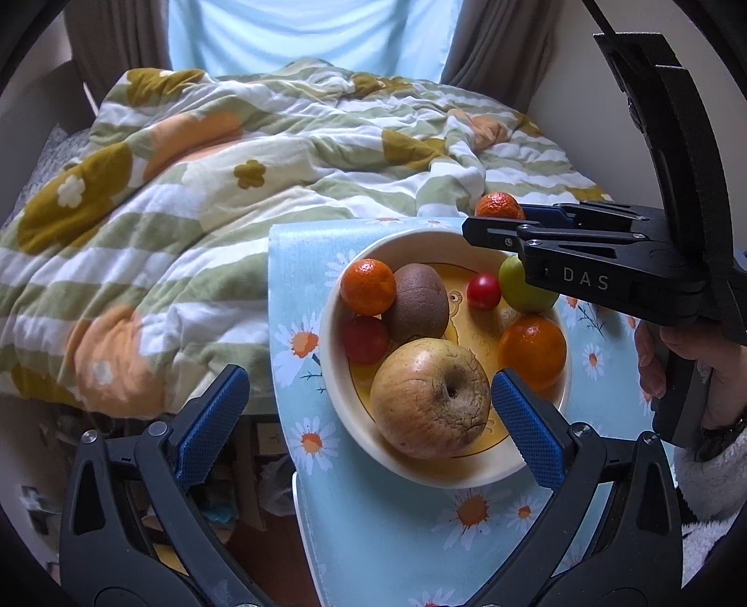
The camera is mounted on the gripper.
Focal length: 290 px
Input: If the photo were cut vertically halfway between the mandarin seen at column 367, row 281 and the red cherry tomato seen at column 483, row 289, would the mandarin seen at column 367, row 281 be on the left or right piece?
Output: left
Input: With left and right reversed by mistake, which of the red cherry tomato seen at column 483, row 289 or the mandarin seen at column 367, row 281 would be picked as 'the one on the left'?
Output: the red cherry tomato
Input: For a grab at the centre of this view, which way should the robot correct to get the white bowl seen at column 494, row 462, left or right?
Output: right
